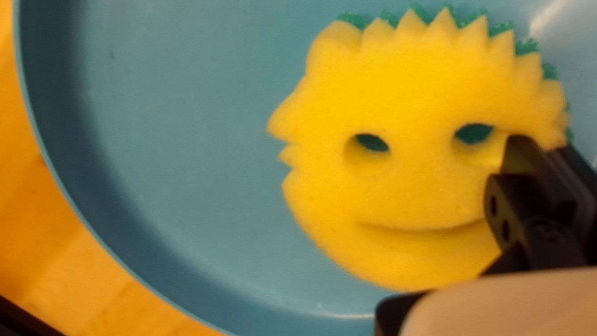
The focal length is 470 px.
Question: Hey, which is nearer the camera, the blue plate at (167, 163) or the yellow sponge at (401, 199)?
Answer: the yellow sponge

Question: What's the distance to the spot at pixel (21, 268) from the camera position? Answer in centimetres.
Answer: 27.0 cm

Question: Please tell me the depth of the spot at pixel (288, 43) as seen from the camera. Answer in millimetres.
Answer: 194 mm

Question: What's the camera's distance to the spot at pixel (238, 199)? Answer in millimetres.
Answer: 230 mm

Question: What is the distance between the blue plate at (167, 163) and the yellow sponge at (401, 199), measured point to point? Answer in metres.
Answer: 0.116 m

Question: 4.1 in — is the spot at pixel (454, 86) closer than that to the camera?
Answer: nope

